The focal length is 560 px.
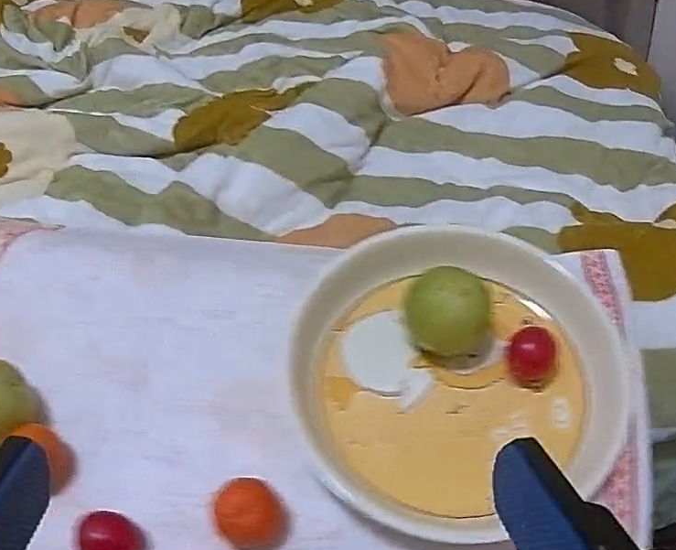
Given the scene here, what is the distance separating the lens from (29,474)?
0.09 meters

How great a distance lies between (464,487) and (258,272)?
7.75 inches

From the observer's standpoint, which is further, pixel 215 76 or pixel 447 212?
pixel 215 76

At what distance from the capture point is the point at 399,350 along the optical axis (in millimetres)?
331

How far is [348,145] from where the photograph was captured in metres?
0.73

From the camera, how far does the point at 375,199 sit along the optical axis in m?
0.69

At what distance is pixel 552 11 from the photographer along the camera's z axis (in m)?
1.08

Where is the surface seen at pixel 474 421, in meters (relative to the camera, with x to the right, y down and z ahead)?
(0.078, 0.081, 0.301)

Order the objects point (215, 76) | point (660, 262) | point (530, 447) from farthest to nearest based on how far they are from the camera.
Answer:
point (215, 76) → point (660, 262) → point (530, 447)

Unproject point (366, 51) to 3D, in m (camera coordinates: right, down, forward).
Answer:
(0.052, -0.354, 0.846)

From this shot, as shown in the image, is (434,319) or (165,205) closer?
(434,319)

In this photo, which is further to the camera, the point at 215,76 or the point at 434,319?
the point at 215,76

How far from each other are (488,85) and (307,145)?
338 millimetres

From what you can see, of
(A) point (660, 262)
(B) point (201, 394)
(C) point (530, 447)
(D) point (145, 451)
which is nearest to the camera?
(C) point (530, 447)

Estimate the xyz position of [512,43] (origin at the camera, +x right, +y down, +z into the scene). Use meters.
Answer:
(0.317, -0.405, 0.900)

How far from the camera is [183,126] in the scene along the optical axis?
0.77m

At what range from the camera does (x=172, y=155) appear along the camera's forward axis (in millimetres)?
764

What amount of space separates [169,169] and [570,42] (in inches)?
29.94

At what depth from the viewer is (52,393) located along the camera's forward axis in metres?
0.32

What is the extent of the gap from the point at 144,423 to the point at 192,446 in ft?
0.11

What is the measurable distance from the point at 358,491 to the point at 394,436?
0.177 feet

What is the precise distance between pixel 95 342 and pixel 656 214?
65.7 cm

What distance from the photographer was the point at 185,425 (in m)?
0.30
